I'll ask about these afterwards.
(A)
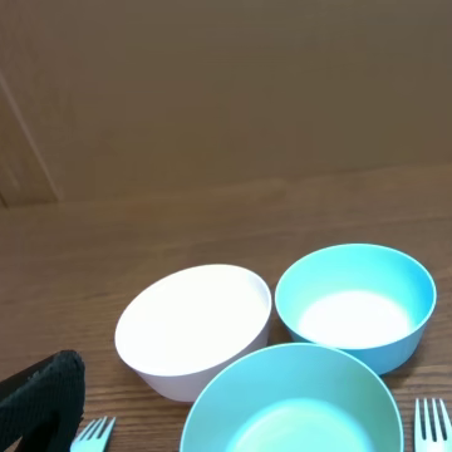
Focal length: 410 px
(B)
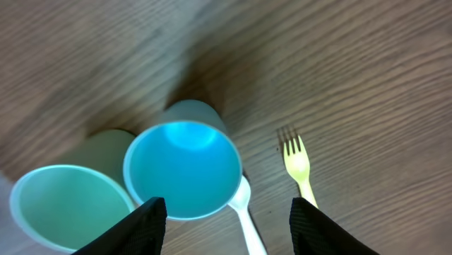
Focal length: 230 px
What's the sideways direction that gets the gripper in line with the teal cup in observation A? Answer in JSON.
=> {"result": "right"}
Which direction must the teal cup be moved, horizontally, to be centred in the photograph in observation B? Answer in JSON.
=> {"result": "right"}
